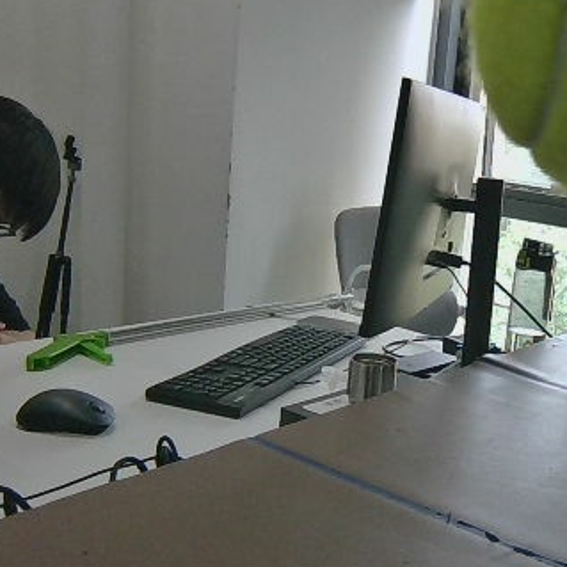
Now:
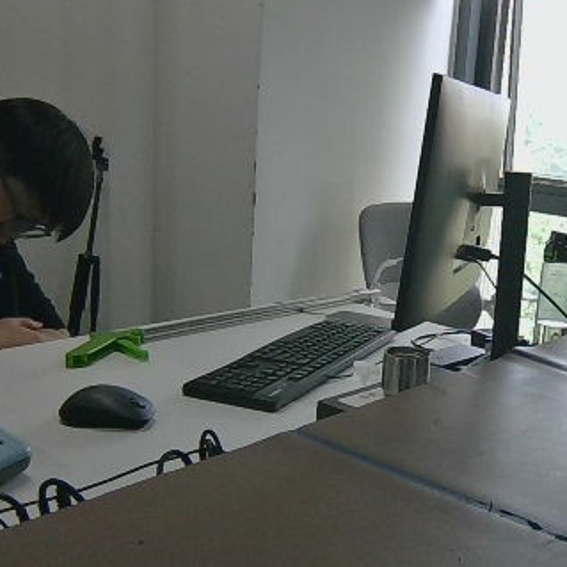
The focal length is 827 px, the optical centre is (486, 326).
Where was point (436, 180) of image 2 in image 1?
[405, 185]
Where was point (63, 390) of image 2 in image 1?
[21, 393]
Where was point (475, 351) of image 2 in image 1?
[446, 357]
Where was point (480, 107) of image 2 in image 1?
[452, 113]
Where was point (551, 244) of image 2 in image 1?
[524, 251]
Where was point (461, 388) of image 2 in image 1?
[426, 396]
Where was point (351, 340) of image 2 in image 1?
[320, 345]
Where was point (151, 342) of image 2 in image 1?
[117, 345]
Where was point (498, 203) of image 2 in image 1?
[470, 209]
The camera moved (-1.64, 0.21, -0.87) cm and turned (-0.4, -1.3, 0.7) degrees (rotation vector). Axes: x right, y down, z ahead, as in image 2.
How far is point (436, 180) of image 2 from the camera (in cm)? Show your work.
Same point in image 1: (405, 185)
Lens distortion: small
Corrected for the turn = (405, 185) rotated by (0.4, 1.3, -0.7) degrees = (422, 180)
Parallax in x = 422 - 436 = -14 px
Pixels from centre = 422 - 486 = -64 px
Depth = (focal length × move right - pixels from centre × move ahead) / parallax = (827 × (-1.64) - (-64) × (-0.87)) / (-14) = (-1356.28 - 55.68) / (-14) = -1411.96 / (-14) = 100.9 cm
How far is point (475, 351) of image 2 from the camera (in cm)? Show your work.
Same point in image 1: (446, 357)
Lens distortion: small
Corrected for the turn = (446, 357) rotated by (0.4, 1.3, -0.7) degrees = (465, 352)
Parallax in x = 465 - 475 = -10 px
Pixels from centre = 465 - 486 = -21 px
Depth = (focal length × move right - pixels from centre × move ahead) / parallax = (827 × (-1.64) - (-21) × (-0.87)) / (-10) = (-1356.28 - 18.27) / (-10) = -1374.55 / (-10) = 137.5 cm
